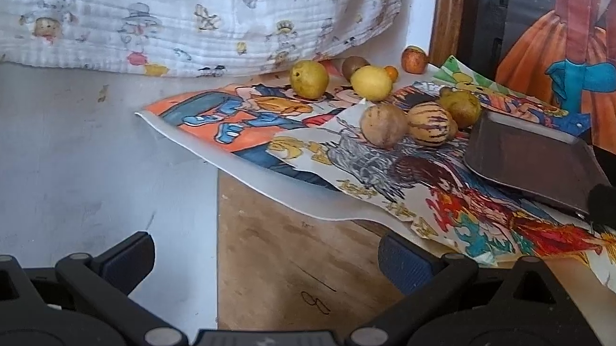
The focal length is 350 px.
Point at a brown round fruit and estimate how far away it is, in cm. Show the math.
Pixel: (383, 126)
Edges: (374, 145), (393, 104)
Span in pixels = √((393 - 374)² + (145 - 104)²) = 45 px
True span ≈ 4.5 cm
Depth = focal length × true span / span in pixels = 350 × 4.5 / 45 = 35.0 cm
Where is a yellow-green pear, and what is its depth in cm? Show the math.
Pixel: (309, 78)
Edges: (309, 60), (309, 100)
Span in pixels = 100 - 60 = 40 px
True span ≈ 5.3 cm
Depth = focal length × true span / span in pixels = 350 × 5.3 / 40 = 46.4 cm
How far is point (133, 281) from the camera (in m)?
0.112
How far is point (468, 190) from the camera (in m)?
0.275
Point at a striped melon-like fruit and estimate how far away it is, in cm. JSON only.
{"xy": [430, 123], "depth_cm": 34.0}
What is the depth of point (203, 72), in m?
0.411
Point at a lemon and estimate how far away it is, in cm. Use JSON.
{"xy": [370, 82], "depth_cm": 48.3}
